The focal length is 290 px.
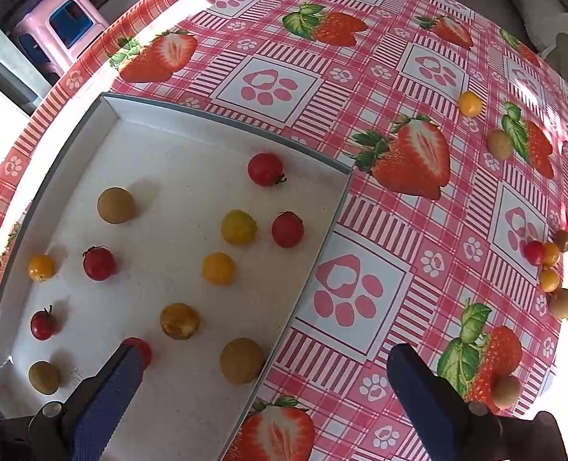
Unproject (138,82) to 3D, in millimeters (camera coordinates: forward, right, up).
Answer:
(230, -135, 147)

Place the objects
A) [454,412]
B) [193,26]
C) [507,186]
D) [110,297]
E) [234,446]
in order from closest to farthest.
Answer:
[454,412] → [234,446] → [110,297] → [507,186] → [193,26]

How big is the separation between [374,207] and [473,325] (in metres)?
0.115

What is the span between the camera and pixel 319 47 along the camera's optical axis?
24.4 centimetres

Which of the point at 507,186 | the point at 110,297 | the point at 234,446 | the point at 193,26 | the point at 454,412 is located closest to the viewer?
the point at 454,412

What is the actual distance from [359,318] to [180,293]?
4.60 inches

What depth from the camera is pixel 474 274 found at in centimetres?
18.4

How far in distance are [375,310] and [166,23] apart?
33.8cm

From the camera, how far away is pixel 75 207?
0.194 m

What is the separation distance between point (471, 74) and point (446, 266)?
0.768ft

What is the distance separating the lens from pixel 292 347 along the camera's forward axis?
17.1 cm

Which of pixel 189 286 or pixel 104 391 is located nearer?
pixel 104 391

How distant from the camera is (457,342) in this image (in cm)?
17.0

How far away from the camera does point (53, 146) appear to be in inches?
7.66

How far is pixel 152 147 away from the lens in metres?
0.208

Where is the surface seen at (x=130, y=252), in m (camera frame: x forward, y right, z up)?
(0.183, -0.106, -0.013)

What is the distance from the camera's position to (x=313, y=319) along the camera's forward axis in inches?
6.93

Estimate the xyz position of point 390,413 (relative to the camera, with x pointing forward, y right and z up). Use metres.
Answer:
(0.158, 0.074, -0.120)

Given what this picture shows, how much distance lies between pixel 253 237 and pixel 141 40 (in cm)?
24.2

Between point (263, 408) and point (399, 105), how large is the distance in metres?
0.258

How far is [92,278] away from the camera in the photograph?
0.164m

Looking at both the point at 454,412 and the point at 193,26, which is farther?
the point at 193,26

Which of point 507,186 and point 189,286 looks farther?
point 507,186
